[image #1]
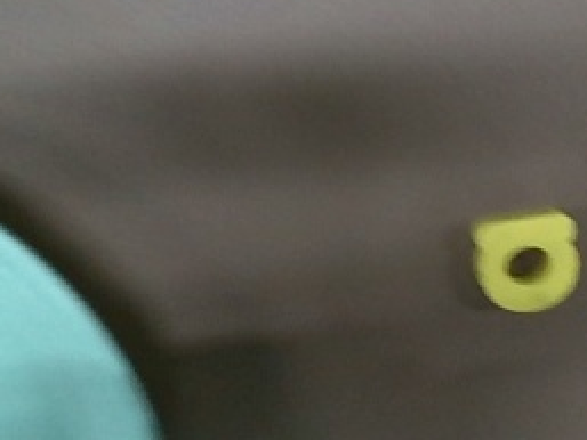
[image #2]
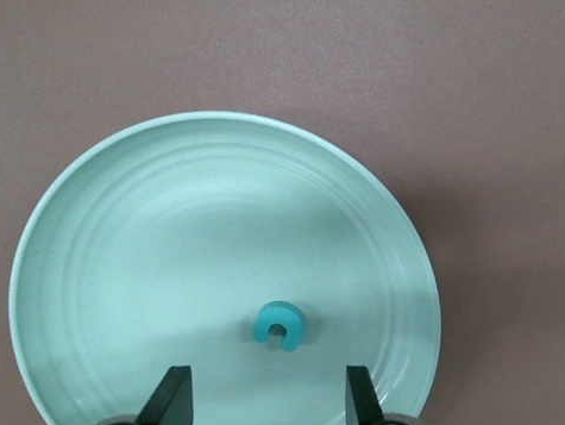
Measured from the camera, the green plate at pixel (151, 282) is 0.230 metres away.
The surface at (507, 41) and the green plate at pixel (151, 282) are 0.202 metres apart.
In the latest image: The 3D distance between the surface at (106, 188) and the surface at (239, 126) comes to 0.070 metres.
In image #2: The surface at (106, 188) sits 0.216 metres from the camera.
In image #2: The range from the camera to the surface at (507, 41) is 0.203 metres.
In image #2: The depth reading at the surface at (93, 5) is 0.215 metres.
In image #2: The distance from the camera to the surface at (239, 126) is 0.199 metres.
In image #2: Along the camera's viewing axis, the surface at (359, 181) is 0.197 metres out.
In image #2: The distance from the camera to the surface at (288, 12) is 0.209 metres.
